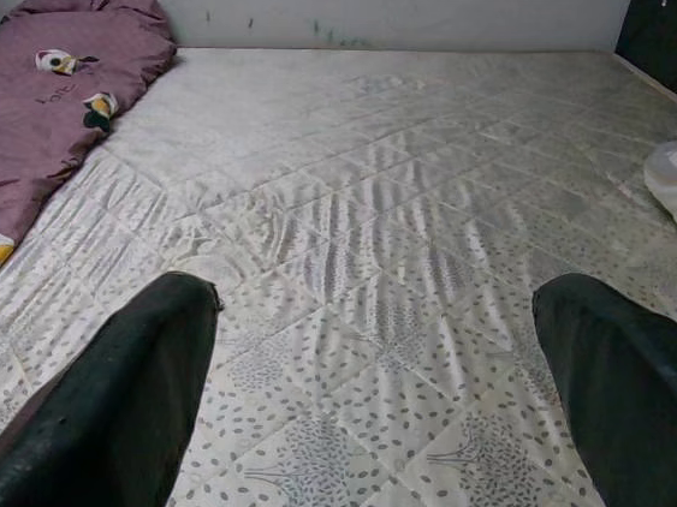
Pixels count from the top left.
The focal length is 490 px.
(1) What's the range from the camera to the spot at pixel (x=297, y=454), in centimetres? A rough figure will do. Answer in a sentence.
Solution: The distance between the lens and the spot at pixel (x=297, y=454) is 43 centimetres.
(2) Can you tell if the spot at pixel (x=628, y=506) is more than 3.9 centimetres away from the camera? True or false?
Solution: True
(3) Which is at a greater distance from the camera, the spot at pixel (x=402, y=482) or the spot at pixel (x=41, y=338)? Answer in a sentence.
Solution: Comparing how far the spot at pixel (x=402, y=482) and the spot at pixel (x=41, y=338) are from the camera, the farther is the spot at pixel (x=41, y=338).
